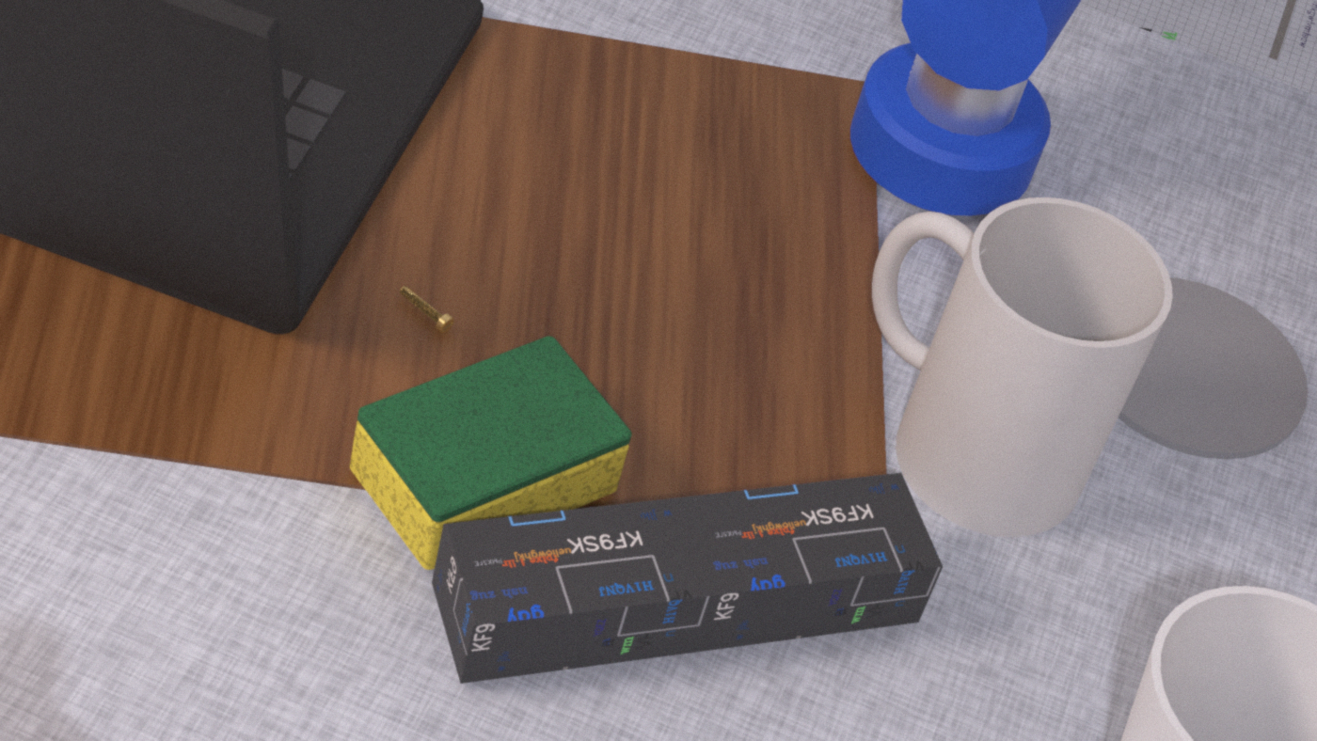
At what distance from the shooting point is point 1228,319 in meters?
1.106

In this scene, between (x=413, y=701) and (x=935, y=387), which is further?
(x=935, y=387)

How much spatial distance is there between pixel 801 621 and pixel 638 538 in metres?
0.070

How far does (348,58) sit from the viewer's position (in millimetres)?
1097

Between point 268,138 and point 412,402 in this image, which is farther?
point 412,402

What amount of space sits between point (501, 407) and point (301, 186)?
0.153 metres

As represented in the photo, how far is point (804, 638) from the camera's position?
37.46 inches

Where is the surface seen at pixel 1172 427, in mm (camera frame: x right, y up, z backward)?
(211, -23, -1056)

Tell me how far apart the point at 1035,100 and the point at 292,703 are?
0.444 meters

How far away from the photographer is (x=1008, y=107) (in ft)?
3.610

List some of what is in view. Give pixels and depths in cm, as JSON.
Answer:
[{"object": "mug", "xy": [1014, 381], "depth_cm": 94.3}, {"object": "sponge", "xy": [488, 445], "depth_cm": 93.7}]

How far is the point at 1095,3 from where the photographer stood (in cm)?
233.4

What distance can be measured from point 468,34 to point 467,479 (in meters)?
0.274

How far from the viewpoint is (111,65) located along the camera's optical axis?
863 mm

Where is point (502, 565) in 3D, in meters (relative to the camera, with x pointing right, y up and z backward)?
(-0.054, -0.068, -0.899)

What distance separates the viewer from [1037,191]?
1.145 meters

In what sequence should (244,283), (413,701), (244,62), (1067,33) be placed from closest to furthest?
(244,62), (413,701), (244,283), (1067,33)

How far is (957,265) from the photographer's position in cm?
110.3
